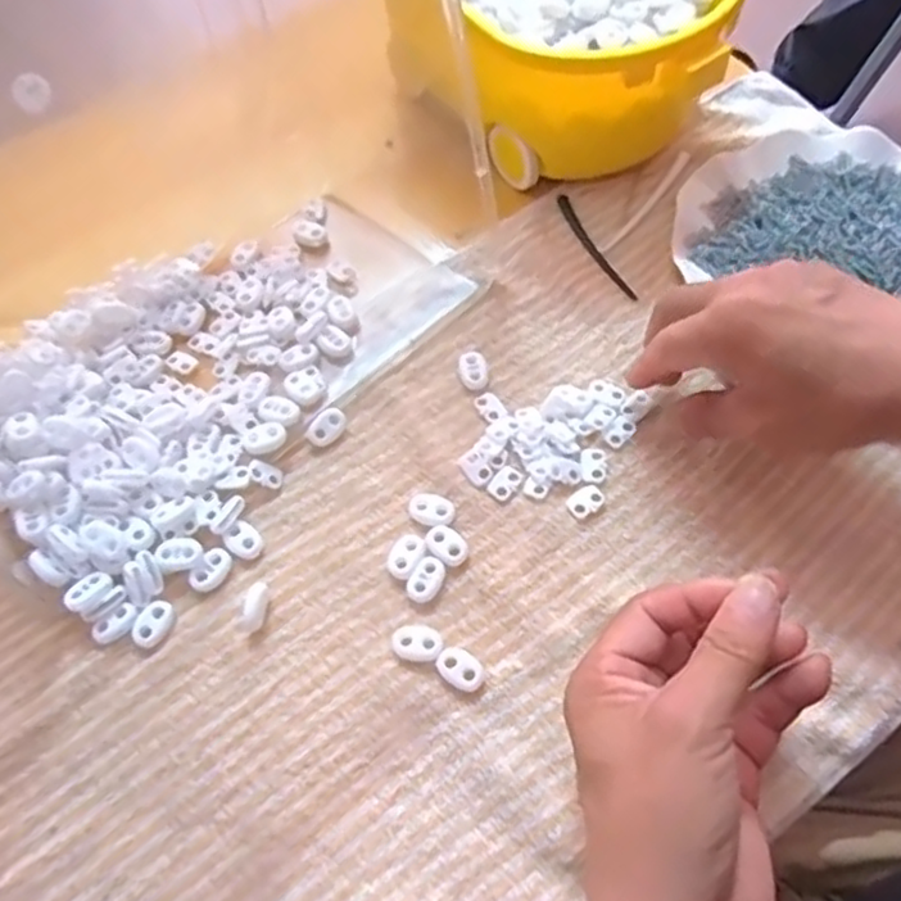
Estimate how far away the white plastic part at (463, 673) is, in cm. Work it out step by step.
Opposite edges: (440, 653), (481, 687)
Real span ≈ 2.4 cm
Span in pixels = sqrt((481 - 440)^2 + (687 - 653)^2) = 53 px
Focal length ≈ 820 px
Depth = focal length * real span / span in pixels = 820 * 2.4 / 53 = 37.1 cm
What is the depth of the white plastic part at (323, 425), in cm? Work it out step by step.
Opposite edges: (343, 412), (311, 444)
Real span ≈ 2.4 cm
Span in pixels = sqrt((343 - 311)^2 + (444 - 412)^2) = 45 px
Depth = focal length * real span / span in pixels = 820 * 2.4 / 45 = 43.7 cm
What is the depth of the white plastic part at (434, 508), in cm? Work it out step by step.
Opposite edges: (407, 509), (455, 509)
Real span ≈ 2.4 cm
Span in pixels = 455 - 407 = 48 px
Depth = focal length * real span / span in pixels = 820 * 2.4 / 48 = 41.0 cm
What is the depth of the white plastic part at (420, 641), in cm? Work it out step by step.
Opposite edges: (390, 644), (443, 644)
Real span ≈ 2.4 cm
Span in pixels = 443 - 390 = 53 px
Depth = focal length * real span / span in pixels = 820 * 2.4 / 53 = 37.1 cm
